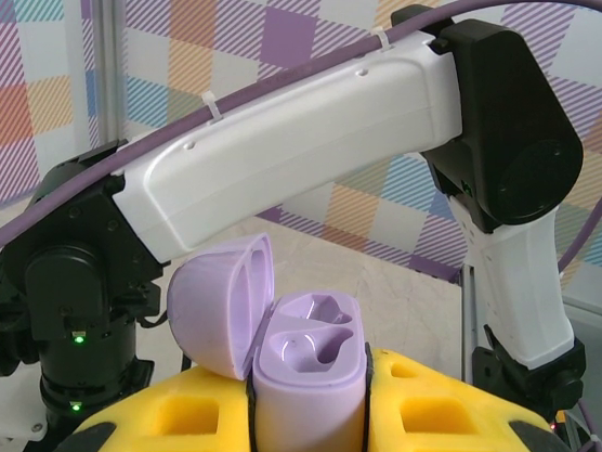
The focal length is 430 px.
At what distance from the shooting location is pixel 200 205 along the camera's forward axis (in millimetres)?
217

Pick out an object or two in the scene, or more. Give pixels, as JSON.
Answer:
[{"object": "case", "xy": [309, 372]}]

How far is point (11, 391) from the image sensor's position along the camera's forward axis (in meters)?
0.308

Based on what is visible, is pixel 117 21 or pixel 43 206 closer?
pixel 43 206

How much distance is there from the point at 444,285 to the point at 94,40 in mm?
750

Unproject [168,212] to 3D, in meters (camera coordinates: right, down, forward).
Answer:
(-0.066, -0.006, 0.212)

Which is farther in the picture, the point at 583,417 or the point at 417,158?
the point at 417,158

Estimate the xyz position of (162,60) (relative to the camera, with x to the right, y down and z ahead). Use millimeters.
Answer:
(-254, -306, 777)

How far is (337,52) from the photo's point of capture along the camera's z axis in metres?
0.222

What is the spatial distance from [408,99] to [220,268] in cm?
16.8

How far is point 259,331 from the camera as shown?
88mm

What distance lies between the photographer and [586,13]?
54.5 cm

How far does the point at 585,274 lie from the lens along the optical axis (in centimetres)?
70.4

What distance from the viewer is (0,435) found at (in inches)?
11.14

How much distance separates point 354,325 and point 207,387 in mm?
31

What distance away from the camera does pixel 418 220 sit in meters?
0.756

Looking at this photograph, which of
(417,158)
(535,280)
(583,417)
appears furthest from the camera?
(417,158)

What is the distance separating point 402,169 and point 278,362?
0.685 m
